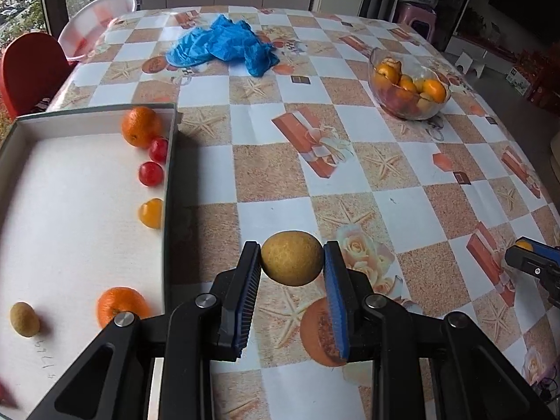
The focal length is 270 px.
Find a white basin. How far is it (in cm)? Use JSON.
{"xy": [95, 19], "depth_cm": 83.4}
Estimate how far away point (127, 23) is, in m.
0.41
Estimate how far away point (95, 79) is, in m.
0.29
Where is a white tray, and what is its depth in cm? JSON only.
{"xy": [68, 222], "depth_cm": 17.2}
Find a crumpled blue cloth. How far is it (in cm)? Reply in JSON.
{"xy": [223, 43], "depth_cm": 33.8}
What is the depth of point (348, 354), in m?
0.06
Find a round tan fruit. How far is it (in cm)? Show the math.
Location: (289, 264)
Edges: (292, 230), (292, 286)
Span in the image = 286 − 230 = 56 px
Actual span ≈ 2.4 cm
Distance = focal length × actual span ÷ span in the image = 270 × 2.4 ÷ 56 = 11.6 cm
